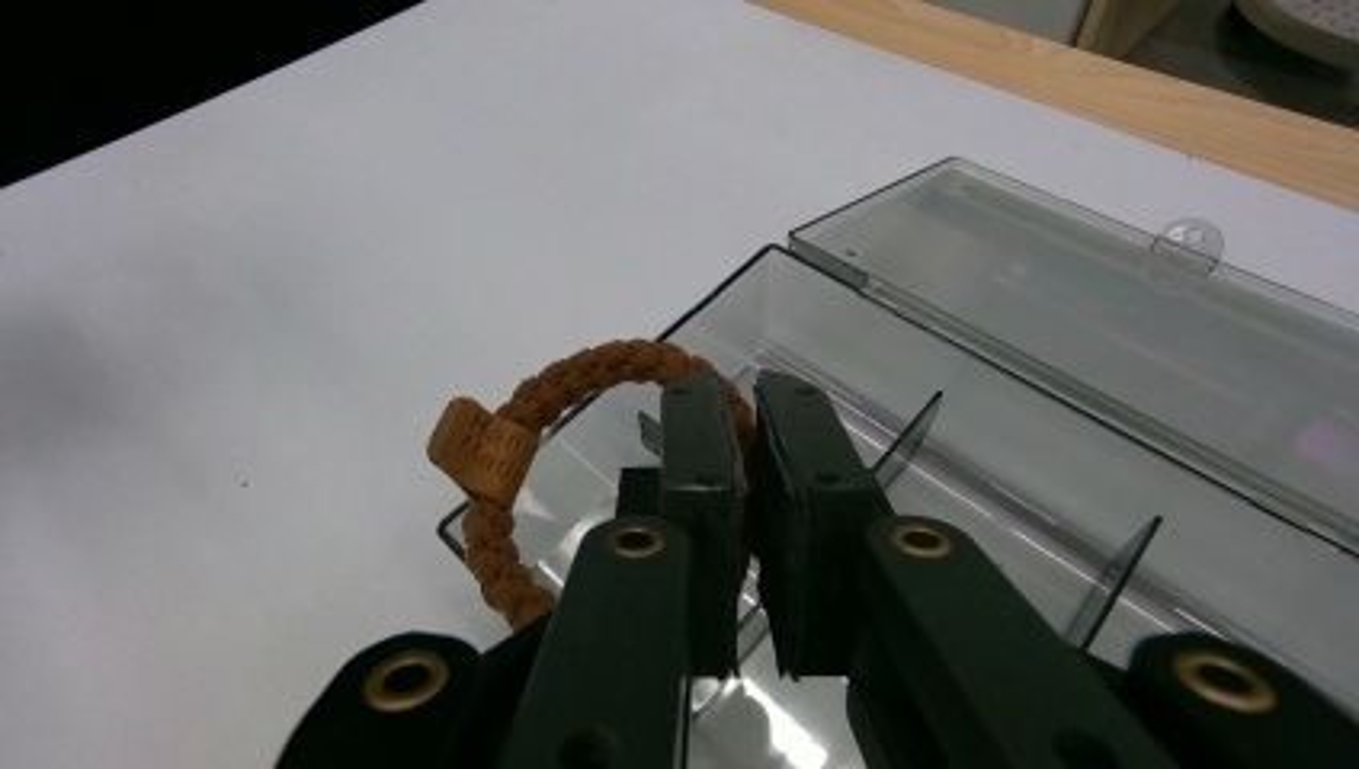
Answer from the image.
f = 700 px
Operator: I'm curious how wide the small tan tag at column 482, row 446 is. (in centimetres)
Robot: I'd put it at 1.4 centimetres.
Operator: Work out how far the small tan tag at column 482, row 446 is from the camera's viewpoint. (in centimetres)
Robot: Its depth is about 9.7 centimetres.
